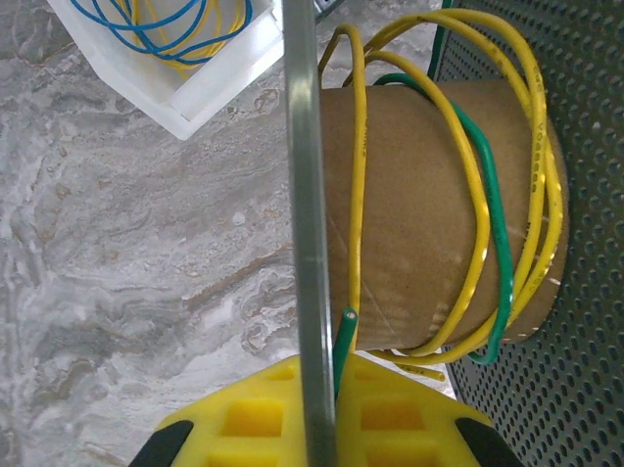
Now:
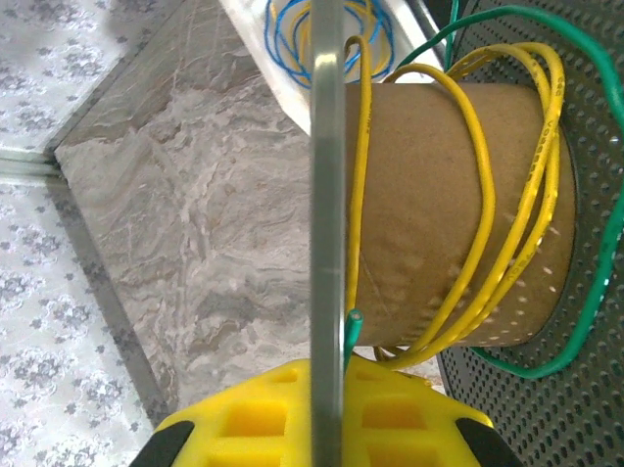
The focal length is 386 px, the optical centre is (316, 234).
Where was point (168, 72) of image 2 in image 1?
out of view
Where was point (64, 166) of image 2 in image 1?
out of view
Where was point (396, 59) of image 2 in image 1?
[254, 16]
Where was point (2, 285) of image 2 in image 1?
out of view
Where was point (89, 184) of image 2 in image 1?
out of view
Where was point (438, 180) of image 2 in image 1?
moved
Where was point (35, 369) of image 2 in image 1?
out of view
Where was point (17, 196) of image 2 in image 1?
out of view
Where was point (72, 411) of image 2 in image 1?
out of view
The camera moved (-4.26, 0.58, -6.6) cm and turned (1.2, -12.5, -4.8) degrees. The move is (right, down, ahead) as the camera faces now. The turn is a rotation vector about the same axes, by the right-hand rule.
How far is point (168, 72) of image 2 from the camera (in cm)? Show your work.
Same point in image 1: out of view, so can't triangulate
Depth ≈ 47.4 cm
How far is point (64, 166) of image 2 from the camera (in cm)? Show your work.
Same point in image 1: out of view, so can't triangulate
Depth ≈ 56.3 cm
